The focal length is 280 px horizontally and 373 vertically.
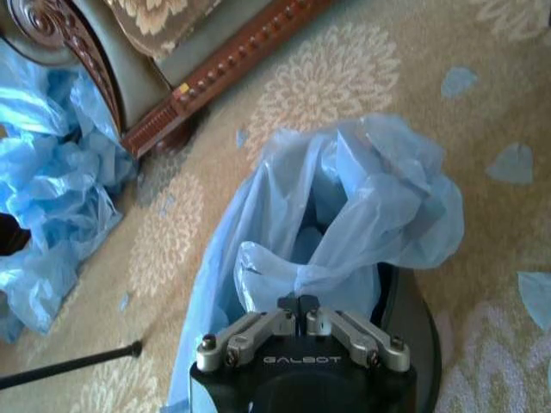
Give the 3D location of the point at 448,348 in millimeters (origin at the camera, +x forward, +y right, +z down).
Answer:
(399, 244, 147)

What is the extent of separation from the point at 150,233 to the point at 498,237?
3.041ft

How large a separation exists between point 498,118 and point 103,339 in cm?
105.7

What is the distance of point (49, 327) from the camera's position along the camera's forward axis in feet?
3.410

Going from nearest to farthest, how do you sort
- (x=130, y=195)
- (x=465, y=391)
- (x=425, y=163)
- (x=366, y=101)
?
(x=425, y=163) → (x=465, y=391) → (x=366, y=101) → (x=130, y=195)

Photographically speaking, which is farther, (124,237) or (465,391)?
(124,237)

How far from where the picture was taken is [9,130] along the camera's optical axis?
1206 millimetres

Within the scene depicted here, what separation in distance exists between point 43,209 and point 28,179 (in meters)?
0.092

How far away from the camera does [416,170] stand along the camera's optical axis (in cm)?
25.3

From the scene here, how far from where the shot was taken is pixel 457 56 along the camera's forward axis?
57.7cm

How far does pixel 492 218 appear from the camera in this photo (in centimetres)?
43.0

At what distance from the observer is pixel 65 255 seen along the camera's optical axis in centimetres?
106.4

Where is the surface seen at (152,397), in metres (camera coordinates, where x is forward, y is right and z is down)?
(0.648, -0.292, 0.325)

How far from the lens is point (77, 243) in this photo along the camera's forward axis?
3.576ft

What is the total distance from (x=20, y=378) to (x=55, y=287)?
542 mm

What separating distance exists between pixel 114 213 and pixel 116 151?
0.193m

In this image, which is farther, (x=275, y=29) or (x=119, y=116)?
(x=119, y=116)

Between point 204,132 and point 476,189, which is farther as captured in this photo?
point 204,132

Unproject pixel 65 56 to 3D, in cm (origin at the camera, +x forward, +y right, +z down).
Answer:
(79.9, -61.1, -33.4)

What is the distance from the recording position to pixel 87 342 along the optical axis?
2.875 ft

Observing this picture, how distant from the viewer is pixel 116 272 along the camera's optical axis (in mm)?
956

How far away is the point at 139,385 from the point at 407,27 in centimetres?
93.4

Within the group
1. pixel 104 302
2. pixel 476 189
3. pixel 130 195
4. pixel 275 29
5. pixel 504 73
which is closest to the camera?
pixel 476 189
